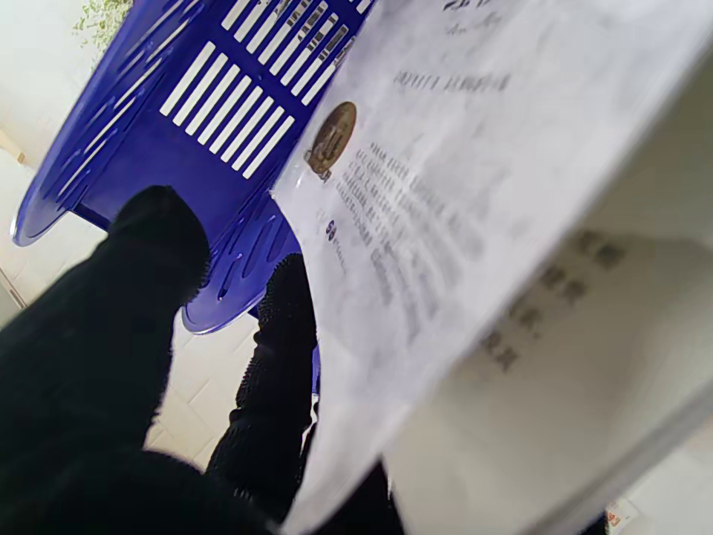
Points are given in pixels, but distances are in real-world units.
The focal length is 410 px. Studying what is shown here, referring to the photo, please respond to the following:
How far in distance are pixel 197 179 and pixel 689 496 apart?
0.625 meters

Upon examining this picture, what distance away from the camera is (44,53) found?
0.623m

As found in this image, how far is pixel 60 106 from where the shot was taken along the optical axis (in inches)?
24.22

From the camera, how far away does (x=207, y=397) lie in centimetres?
61.6

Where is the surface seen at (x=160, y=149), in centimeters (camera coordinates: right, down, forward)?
(-11.3, -6.8, 23.5)

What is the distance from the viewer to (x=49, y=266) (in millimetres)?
625

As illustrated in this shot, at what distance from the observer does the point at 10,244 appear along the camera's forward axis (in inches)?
25.37

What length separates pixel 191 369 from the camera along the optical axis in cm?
62.1

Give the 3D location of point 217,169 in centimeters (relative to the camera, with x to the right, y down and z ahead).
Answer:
(-8.5, -5.9, 24.8)

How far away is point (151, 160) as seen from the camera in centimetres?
23.6

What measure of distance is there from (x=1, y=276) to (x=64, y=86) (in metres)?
0.319

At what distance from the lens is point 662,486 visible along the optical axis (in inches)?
18.30

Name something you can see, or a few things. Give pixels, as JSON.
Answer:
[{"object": "white booklet", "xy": [459, 245]}]
